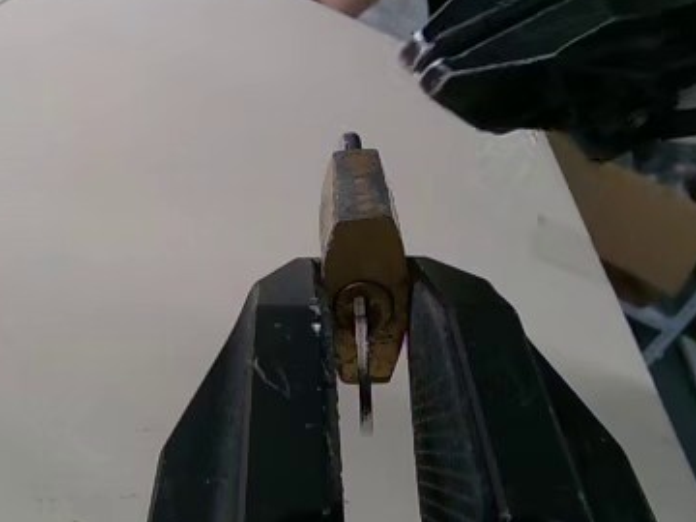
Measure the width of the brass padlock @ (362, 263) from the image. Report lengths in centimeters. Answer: 1.1 centimeters
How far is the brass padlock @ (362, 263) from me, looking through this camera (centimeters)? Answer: 9.5 centimeters
